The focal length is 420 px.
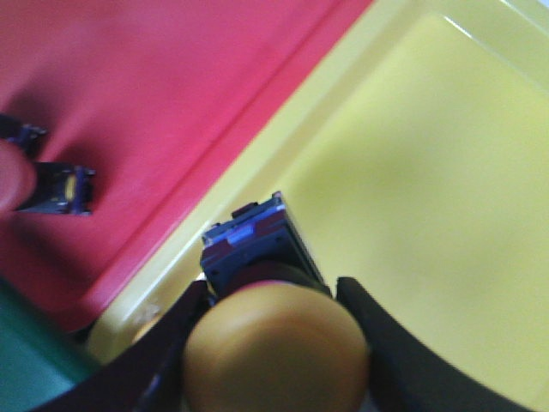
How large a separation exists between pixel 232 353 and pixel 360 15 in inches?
9.08

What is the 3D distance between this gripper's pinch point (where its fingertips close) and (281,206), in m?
0.029

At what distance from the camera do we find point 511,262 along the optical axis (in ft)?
0.831

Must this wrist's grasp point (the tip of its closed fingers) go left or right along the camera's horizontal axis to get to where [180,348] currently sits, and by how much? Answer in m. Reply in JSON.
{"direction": "left", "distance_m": 0.020}

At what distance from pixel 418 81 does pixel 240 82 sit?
11.2 centimetres

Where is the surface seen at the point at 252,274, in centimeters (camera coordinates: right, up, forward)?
(-0.4, -1.8, 9.7)

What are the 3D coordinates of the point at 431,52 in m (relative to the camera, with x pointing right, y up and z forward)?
(0.100, 0.090, 0.269)

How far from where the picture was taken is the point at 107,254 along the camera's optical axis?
266 millimetres

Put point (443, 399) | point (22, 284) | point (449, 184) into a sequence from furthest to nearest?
point (449, 184) → point (22, 284) → point (443, 399)

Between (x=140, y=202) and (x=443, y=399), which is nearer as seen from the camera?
(x=443, y=399)

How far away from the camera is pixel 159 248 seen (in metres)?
0.238

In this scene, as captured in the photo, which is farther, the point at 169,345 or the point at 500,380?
the point at 500,380

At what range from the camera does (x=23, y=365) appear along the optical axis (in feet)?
0.641

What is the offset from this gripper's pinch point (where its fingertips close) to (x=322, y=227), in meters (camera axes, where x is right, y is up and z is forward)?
(0.028, 0.013, 0.145)

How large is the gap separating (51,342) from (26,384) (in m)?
0.020

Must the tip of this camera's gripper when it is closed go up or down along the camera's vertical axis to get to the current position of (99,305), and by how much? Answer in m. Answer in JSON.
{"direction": "down", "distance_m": 0.029}

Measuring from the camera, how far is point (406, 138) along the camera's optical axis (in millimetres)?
264

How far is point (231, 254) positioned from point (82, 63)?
22.7 centimetres

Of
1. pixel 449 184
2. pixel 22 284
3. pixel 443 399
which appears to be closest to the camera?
pixel 443 399

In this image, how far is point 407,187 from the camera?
0.856 ft

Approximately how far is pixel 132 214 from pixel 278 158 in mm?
100

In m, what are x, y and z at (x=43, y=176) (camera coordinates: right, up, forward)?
(-0.121, 0.010, 0.226)

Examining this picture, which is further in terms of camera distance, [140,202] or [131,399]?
[140,202]

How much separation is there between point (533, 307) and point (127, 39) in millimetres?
301

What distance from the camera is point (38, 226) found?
270 mm

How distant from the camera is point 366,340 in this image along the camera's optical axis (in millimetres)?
83

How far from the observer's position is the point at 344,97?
0.866ft
